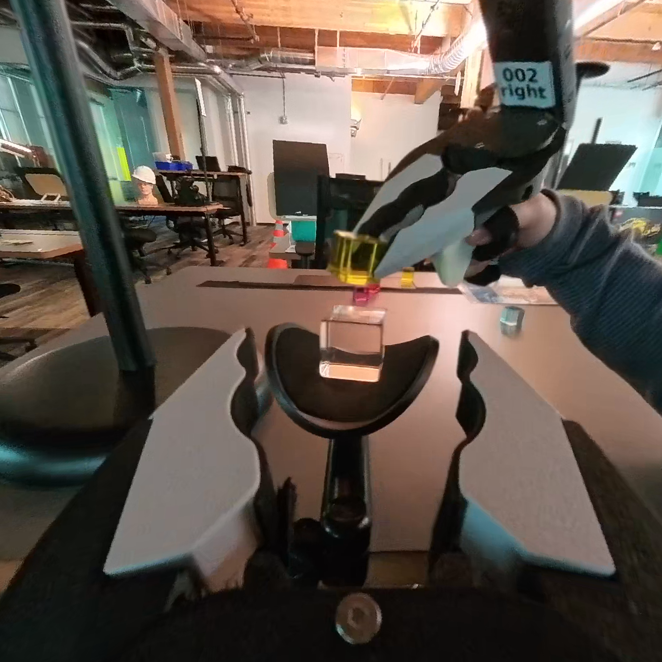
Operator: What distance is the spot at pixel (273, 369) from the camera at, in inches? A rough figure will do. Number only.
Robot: 8
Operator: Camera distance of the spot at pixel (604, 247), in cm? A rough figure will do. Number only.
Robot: 26
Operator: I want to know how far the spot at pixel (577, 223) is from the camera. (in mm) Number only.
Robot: 262
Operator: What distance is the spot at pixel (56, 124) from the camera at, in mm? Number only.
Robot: 284
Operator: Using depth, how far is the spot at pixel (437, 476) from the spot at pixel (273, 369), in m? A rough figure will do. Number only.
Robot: 0.15
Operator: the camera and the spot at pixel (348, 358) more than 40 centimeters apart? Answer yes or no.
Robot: No.
